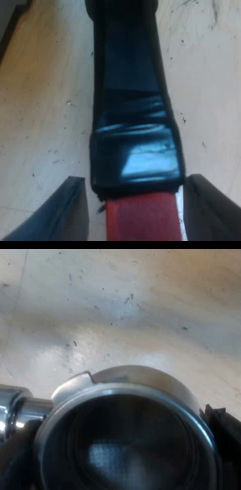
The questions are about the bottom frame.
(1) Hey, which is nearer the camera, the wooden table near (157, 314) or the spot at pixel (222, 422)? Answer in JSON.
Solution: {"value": "spot at pixel (222, 422)"}
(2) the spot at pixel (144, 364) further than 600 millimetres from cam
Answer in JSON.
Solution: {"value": false}
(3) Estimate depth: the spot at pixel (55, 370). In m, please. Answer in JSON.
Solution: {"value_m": 0.285}
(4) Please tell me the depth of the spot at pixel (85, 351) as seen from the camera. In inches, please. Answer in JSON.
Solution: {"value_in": 10.9}
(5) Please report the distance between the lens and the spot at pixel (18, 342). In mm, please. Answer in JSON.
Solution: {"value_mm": 282}
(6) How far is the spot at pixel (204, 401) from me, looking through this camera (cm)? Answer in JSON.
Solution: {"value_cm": 27.4}
